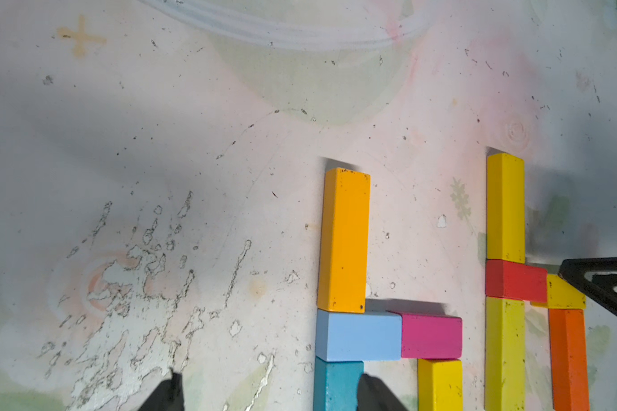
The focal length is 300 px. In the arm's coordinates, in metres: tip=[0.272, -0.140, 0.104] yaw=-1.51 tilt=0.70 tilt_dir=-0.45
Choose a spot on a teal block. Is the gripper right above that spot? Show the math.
Teal block: pixel (335, 408)
Where the gripper would land: (213, 313)
Offset right in the picture ≈ 0.076 m
Offset up in the picture ≈ -0.057 m
Picture right, in the arm's axes = (cos(yaw), sin(yaw)) = (cos(-1.51), sin(-1.51)) = (0.061, -0.998)
Picture up, in the arm's axes = (-sin(yaw), cos(yaw)) = (0.998, 0.061)
Move = offset right * picture right + offset up * picture up = 0.076 * (0.061, -0.998) + (-0.057) * (0.998, 0.061) = (-0.052, -0.079) m
Goal = tip + move = (0.272, -0.140) + (-0.052, -0.079) = (0.220, -0.219) m
Length of the move = sqrt((-0.052)^2 + (-0.079)^2) = 0.095 m
Lined up (within 0.02 m)? 0.095 >= 0.02, so no
